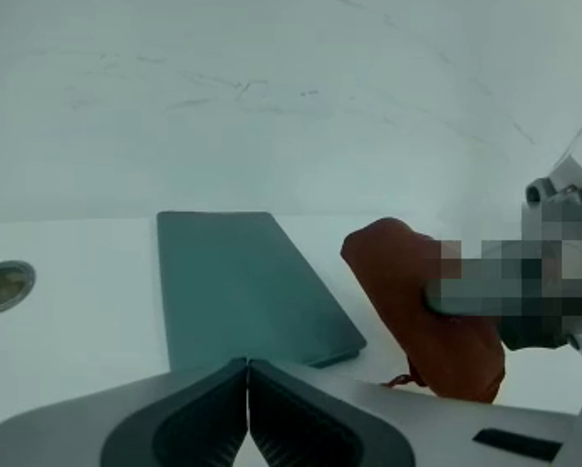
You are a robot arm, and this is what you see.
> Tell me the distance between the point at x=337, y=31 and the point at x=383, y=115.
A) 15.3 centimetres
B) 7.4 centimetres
A)
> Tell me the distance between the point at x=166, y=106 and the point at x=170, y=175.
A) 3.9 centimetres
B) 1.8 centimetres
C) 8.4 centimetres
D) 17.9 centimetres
C)
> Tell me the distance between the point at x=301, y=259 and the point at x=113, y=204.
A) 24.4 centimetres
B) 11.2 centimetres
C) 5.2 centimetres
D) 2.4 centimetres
A)
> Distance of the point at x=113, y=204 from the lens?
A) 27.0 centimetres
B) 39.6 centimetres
A)
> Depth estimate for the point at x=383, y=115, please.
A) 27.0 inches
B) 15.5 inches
B)
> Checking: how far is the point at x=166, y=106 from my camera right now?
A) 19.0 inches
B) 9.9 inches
B)
